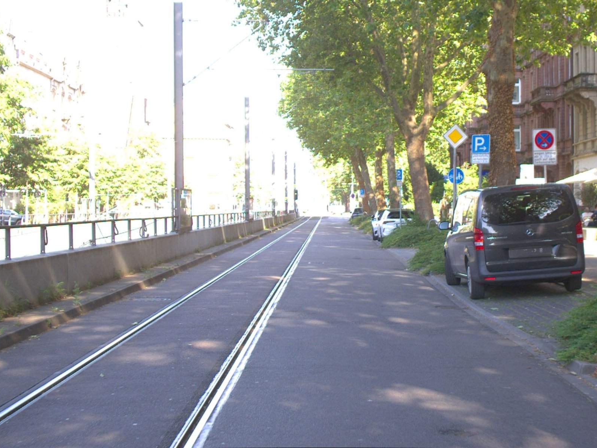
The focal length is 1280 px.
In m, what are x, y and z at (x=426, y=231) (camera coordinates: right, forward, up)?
(4.69, 46.71, -0.27)

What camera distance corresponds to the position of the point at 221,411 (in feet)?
35.3

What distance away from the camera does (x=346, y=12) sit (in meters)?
43.8

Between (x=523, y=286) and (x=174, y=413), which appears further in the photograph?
(x=523, y=286)

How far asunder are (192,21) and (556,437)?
27403 millimetres

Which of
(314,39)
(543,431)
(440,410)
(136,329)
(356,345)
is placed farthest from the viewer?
(314,39)

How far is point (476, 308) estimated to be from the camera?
2109 centimetres

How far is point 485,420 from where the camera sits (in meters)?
10.1

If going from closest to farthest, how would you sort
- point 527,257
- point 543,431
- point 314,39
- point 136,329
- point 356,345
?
1. point 543,431
2. point 356,345
3. point 136,329
4. point 527,257
5. point 314,39

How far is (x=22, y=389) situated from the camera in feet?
40.0

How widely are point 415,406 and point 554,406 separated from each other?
1.17m

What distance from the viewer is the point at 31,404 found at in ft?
36.7

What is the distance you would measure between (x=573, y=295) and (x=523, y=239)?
8.16ft

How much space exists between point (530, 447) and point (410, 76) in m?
39.8

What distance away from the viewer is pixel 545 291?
78.9ft

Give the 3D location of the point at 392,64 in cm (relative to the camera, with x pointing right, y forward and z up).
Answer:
(357, 4861, 602)

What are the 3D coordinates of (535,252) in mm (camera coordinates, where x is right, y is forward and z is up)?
(3853, 20698, -459)

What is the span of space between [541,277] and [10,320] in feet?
30.0

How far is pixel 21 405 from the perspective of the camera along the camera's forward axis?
11154mm

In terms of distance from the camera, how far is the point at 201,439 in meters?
9.33

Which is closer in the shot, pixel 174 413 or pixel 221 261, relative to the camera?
pixel 174 413

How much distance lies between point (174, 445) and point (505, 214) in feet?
41.5
